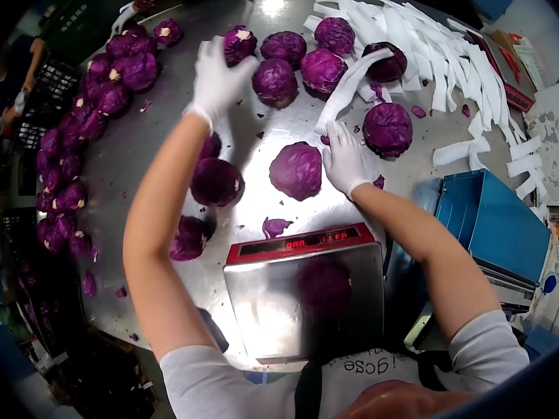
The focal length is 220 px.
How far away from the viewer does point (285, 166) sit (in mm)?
381

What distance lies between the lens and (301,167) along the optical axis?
372 millimetres

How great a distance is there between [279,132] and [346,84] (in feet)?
0.618

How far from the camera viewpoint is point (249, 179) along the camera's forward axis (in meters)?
0.488

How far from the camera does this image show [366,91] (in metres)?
0.429

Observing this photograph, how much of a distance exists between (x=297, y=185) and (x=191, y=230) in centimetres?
23.7

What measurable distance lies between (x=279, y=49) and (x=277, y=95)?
0.127m

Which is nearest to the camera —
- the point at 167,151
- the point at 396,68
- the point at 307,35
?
the point at 167,151

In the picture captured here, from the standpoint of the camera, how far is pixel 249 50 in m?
0.423

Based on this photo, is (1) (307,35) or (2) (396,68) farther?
(1) (307,35)

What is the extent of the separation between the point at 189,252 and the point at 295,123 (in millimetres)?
367

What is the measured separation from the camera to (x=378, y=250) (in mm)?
356

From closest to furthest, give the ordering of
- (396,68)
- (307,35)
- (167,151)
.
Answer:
(167,151)
(396,68)
(307,35)

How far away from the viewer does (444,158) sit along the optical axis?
16.43 inches

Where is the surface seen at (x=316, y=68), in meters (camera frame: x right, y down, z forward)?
(0.072, -0.293, 0.369)

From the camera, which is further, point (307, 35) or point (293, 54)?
point (307, 35)

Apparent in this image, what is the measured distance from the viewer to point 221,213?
490mm

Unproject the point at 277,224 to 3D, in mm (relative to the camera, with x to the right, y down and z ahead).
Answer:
(-4, 34, 472)

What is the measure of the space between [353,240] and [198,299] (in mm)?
409

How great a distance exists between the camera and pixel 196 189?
40.5 centimetres

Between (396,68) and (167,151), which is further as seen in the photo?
(396,68)

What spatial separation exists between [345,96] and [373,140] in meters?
0.112

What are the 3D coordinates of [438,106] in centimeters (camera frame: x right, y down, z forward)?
(42.9, -28.4, 41.6)
